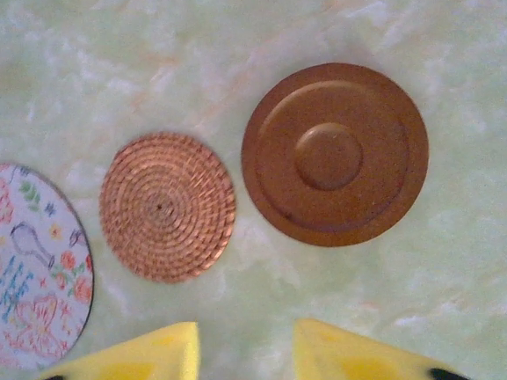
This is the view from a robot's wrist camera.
Horizontally in the image, the woven round coaster at (168, 200) is, relative to the round flower-print coaster at (25, 266), to the right.
For the brown wooden coaster at (336, 148) to line up with the gripper, a person would need to move it in this view to the left.
In image terms, the vertical direction the round flower-print coaster at (25, 266) must move to reach the brown wooden coaster at (336, 148) is up.
Looking at the image, the round flower-print coaster at (25, 266) is positioned relative to the woven round coaster at (168, 200) in this vertical direction: down.
